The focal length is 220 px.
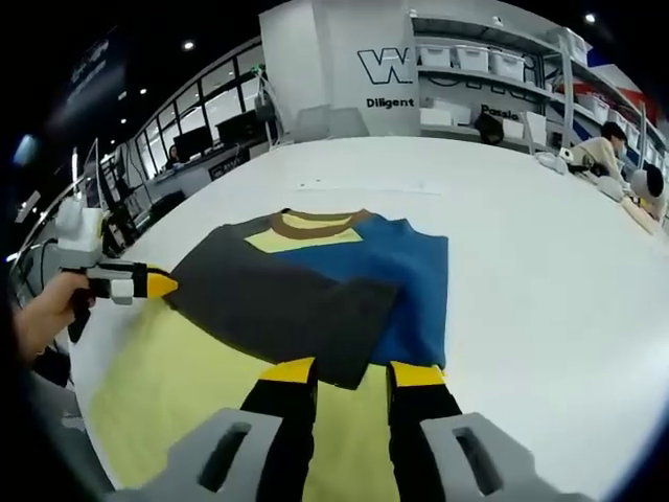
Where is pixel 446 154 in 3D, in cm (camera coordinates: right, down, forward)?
(28.6, -30.9, 53.2)

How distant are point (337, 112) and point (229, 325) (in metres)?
2.05

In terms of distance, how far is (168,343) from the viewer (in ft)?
0.52

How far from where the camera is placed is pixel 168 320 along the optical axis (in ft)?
0.60

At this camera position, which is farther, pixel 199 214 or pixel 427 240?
pixel 199 214

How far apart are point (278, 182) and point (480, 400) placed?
52.1 cm

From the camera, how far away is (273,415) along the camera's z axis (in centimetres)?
6.1

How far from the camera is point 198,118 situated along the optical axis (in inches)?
111.74

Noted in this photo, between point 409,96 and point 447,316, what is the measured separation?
8.306ft

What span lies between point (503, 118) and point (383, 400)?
7.643 feet

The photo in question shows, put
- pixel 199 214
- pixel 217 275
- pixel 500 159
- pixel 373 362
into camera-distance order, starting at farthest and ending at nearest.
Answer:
pixel 500 159 > pixel 199 214 > pixel 217 275 > pixel 373 362

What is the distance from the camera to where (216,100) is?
2594mm

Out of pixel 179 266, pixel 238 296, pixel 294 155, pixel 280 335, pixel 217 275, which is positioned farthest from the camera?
pixel 294 155

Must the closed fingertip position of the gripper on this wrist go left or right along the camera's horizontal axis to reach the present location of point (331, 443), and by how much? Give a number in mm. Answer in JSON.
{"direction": "left", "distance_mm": 20}

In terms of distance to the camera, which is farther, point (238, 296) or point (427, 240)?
point (427, 240)

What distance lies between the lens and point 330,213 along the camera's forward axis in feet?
1.01

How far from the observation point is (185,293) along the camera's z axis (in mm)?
208

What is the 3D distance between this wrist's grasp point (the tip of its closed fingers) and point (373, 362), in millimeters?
17

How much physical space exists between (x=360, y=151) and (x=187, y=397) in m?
0.69

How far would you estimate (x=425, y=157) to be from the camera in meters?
0.51

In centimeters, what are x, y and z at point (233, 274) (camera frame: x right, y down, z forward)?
(-12.6, 1.4, 22.2)

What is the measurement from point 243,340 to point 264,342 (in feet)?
0.07

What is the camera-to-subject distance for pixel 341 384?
0.13 metres

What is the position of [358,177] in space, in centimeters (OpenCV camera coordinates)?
(2.2, -17.0, 42.1)

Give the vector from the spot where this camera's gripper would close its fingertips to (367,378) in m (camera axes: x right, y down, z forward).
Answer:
(0.002, 0.020, 0.002)

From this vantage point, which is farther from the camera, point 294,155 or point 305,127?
point 305,127

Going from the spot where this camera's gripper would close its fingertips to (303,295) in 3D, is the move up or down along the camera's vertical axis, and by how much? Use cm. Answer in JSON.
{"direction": "up", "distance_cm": 2.6}
